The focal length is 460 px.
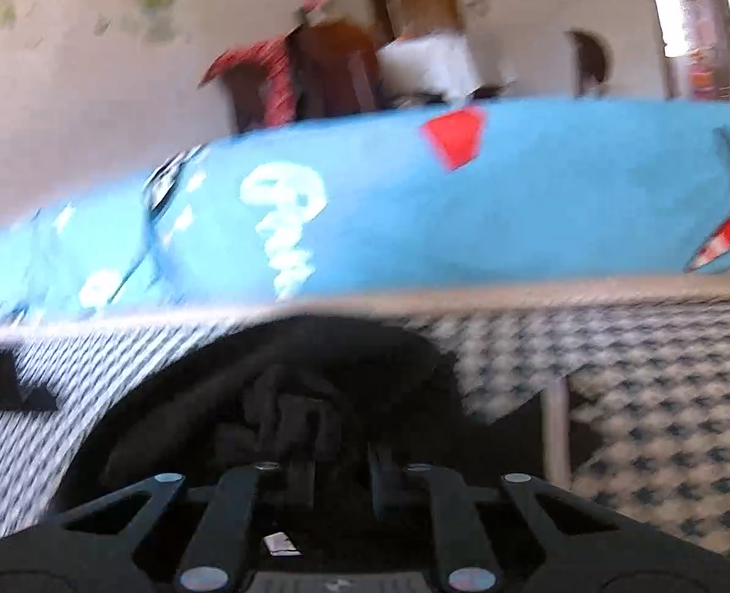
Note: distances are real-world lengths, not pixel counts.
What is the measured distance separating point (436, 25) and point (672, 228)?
4022 mm

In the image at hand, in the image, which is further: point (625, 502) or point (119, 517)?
point (625, 502)

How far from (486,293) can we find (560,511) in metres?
0.316

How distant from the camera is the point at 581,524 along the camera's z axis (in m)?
0.068

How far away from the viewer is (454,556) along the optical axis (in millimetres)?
59

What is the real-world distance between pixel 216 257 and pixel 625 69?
12.355 feet

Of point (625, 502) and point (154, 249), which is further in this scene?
point (154, 249)

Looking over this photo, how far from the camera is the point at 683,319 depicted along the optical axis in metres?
0.291

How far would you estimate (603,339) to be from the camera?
29.7cm

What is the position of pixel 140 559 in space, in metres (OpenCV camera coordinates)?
(-0.034, 0.040, 0.056)

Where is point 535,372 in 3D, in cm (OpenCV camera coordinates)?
(11.4, 4.8, 28.5)

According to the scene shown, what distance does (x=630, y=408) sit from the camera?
0.233 m

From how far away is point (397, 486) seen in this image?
0.091 m

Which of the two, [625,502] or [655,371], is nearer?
[625,502]

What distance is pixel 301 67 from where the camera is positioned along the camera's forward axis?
1409mm

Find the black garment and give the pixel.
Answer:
[307, 396]

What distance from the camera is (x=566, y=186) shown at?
359 mm

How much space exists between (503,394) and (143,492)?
238 mm
